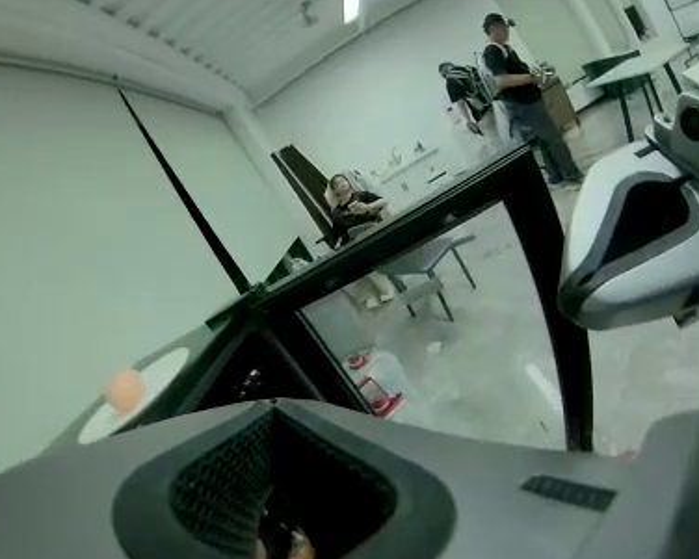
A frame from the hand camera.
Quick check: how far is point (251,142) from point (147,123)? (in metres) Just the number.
1.94

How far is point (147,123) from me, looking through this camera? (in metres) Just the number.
1.51

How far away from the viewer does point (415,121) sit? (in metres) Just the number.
4.21

